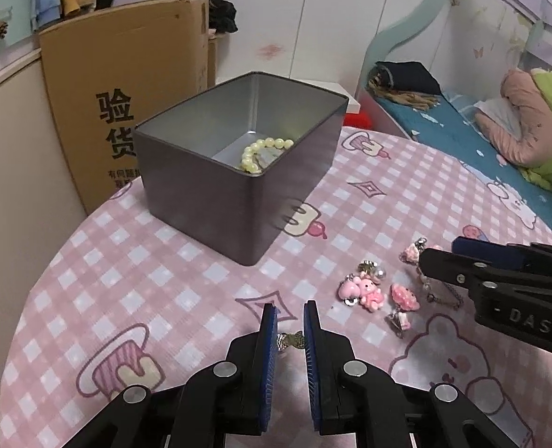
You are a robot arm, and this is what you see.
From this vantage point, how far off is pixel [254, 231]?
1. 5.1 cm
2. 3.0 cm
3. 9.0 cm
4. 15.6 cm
4.
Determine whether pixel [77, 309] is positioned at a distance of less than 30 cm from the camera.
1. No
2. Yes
2.
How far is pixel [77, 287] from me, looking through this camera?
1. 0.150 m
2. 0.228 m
1.
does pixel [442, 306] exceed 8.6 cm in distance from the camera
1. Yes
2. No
1.
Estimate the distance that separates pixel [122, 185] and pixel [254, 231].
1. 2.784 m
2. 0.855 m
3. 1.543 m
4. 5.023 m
2.
